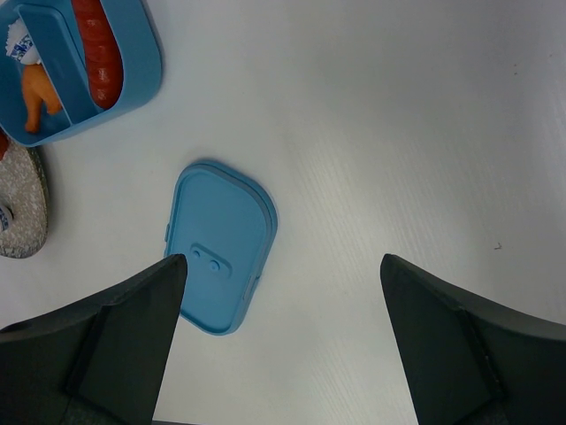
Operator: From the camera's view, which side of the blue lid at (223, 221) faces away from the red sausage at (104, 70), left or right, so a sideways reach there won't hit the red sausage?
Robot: Right
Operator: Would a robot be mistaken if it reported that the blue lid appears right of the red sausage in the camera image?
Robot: No
